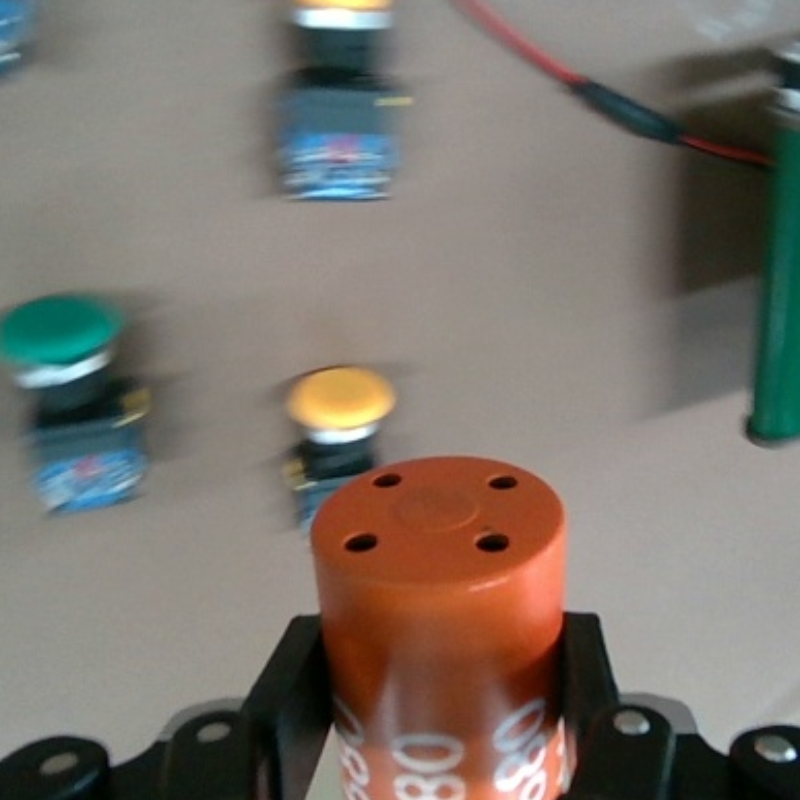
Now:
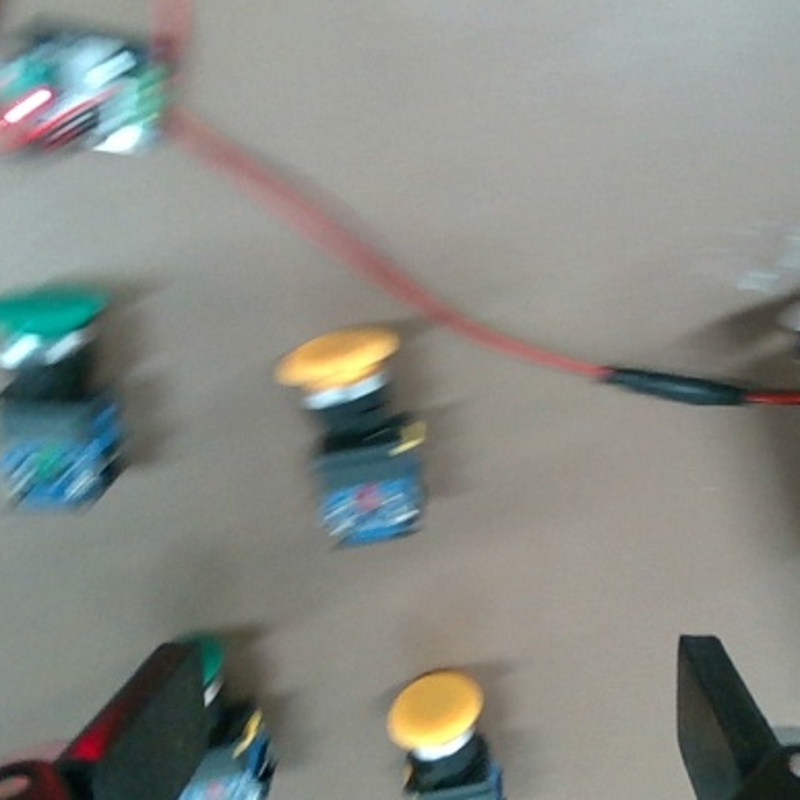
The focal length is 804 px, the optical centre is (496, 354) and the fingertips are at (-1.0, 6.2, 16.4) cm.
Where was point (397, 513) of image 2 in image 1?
[366, 175]
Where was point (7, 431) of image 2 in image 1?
out of view
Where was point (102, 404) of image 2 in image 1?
out of view
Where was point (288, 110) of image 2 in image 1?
out of view
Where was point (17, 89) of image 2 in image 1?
out of view
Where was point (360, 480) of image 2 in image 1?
[336, 128]
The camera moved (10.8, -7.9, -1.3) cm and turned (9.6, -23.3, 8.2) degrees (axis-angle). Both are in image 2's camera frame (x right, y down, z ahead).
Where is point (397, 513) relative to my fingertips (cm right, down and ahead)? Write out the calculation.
In image 1: (366, 175)
Lens distortion: small
Corrected for the turn = (366, 175) rotated by (-9.6, 23.3, -8.2) degrees = (682, 309)
Disparity in x = 682 - 397 = 285 px
Pixels from centre = 682 - 496 = 186 px
Depth = (focal length * move right - pixels from centre * move ahead) / disparity = (804 * 10.8 - 186 * (-1.3)) / 285 = (8683.2 - (-241.8)) / 285 = 8925 / 285 = 31.3 cm
Right of the camera = (x - centre x) * depth / focal length = (397 - 496) * 31.3 / 804 = -3.9 cm
Down from the camera = (y - centre y) * depth / focal length = (513 - 354) * 31.3 / 804 = 6.2 cm
From the fingertips = (right, down, depth) - fingertips = (-3.9, 6.2, 31.3) - (-1.0, 6.2, 16.4) = (-2.9, 0.0, 14.9) cm
Would the fingertips close on that exact spot? no
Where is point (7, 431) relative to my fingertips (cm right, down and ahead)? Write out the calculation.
In image 1: out of view, so can't triangulate
Depth by eye: about 29.1 cm
Right of the camera: about -17.9 cm
Down from the camera: about 2.8 cm
From the fingertips = (right, down, depth) - fingertips = (-17.9, 2.8, 29.1) - (-1.0, 6.2, 16.4) = (-16.9, -3.4, 12.7) cm
Would the fingertips close on that exact spot? no
